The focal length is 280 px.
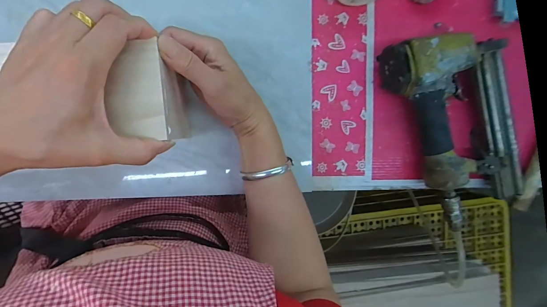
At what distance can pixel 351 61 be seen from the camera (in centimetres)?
38.2

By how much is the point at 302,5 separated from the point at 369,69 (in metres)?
0.12

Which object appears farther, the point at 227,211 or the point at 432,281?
the point at 432,281

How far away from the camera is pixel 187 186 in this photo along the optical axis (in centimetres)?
36.8

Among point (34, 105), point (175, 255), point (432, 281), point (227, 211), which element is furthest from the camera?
point (432, 281)

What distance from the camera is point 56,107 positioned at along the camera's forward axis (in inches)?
7.48

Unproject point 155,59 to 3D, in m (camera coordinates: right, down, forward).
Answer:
(-0.100, -0.080, 0.239)

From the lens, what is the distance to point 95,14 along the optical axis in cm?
20.4

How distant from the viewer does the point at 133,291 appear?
7.36 inches

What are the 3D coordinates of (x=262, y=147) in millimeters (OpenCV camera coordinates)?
(-12, -6, 305)

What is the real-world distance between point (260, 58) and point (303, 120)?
0.315ft

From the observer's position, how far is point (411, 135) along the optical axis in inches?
14.96

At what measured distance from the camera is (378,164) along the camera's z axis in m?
0.39

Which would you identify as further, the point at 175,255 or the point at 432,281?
the point at 432,281

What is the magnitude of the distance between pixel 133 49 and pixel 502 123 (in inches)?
17.30

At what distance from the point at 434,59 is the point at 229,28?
0.819ft

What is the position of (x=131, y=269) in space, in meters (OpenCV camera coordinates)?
(-0.101, 0.083, 0.202)

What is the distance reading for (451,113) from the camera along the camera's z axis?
1.310 ft

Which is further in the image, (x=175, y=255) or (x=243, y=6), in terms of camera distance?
(x=243, y=6)

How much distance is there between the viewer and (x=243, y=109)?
286mm

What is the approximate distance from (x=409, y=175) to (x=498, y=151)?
11.5 centimetres

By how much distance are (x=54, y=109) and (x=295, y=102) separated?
0.25 meters

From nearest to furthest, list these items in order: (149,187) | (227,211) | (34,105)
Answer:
(34,105) → (149,187) → (227,211)
